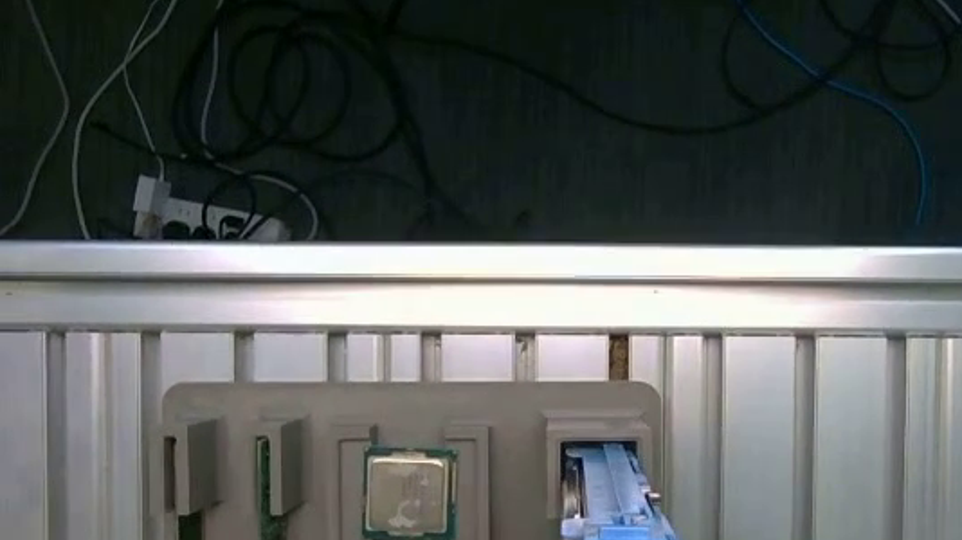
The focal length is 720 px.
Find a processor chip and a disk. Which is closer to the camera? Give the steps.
Processor chip: at (409, 495), depth ≈ 28.1 cm
Disk: at (611, 488), depth ≈ 19.0 cm
Comparison: 19.0 < 28.1
Answer: disk
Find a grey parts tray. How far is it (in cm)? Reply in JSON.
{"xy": [505, 422], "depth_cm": 29.3}
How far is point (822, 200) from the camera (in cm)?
109.9
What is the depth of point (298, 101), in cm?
109.3
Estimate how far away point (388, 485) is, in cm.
28.1
